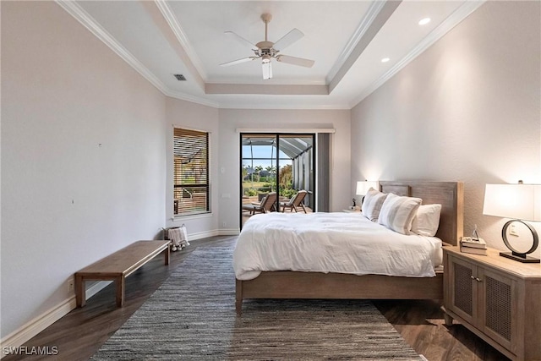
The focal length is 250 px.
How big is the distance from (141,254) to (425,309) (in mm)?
3159

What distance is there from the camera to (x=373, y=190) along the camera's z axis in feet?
12.4

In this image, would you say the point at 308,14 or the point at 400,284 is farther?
the point at 308,14

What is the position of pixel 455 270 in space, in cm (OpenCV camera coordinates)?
(157, 77, 209)

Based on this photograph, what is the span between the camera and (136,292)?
2.77 metres

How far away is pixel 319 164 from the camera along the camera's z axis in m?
5.80

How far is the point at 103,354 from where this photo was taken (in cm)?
178

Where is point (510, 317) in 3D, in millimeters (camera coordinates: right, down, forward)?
(1560, 892, 1598)

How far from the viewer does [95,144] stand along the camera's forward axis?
8.98 ft

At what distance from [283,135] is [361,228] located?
3602mm

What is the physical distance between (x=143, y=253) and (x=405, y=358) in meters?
2.86

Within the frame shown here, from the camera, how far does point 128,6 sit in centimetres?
235

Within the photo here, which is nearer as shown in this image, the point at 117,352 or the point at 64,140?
the point at 117,352

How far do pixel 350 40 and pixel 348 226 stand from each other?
258 cm

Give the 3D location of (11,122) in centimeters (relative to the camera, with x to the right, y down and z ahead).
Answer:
(-193, -43, 182)

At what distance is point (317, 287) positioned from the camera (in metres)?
2.33

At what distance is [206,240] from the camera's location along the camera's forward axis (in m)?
5.00

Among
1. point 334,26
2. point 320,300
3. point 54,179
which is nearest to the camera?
point 54,179

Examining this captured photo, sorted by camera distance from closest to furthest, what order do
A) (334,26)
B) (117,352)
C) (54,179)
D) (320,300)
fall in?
(117,352) → (54,179) → (320,300) → (334,26)

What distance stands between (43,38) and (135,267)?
2.26m

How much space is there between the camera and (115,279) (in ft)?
7.95

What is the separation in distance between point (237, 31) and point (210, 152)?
2.66 meters

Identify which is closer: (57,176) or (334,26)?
(57,176)
